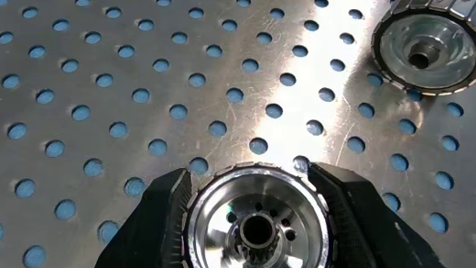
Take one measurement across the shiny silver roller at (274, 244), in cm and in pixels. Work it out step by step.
Actual size ≈ 3.7 cm
Endpoints: (185, 244), (333, 244)
Size in pixels = 333 − 185 = 148 px
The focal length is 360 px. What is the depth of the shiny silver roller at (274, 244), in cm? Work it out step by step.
Distance from the camera = focal length × actual size ÷ size in pixels = 360 × 3.7 ÷ 148 = 9.0 cm
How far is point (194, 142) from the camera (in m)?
0.12
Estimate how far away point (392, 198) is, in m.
0.12
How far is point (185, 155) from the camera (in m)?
0.12
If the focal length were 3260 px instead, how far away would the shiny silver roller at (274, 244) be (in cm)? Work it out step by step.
Distance from the camera = focal length × actual size ÷ size in pixels = 3260 × 3.7 ÷ 148 = 81.5 cm
